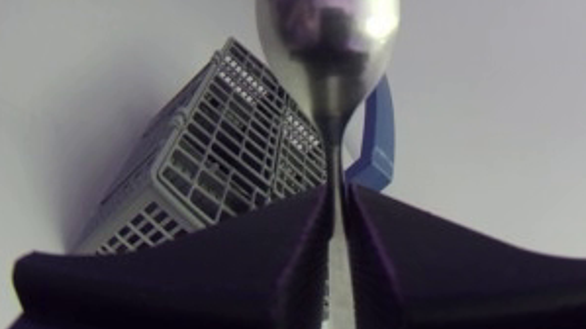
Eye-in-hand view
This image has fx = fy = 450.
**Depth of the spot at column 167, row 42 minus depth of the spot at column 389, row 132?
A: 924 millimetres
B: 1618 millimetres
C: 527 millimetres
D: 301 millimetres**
D

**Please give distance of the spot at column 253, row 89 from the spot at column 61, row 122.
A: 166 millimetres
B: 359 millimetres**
A

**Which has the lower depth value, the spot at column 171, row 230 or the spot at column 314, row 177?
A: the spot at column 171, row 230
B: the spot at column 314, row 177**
A

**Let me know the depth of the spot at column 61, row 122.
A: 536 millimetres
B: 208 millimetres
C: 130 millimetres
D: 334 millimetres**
D

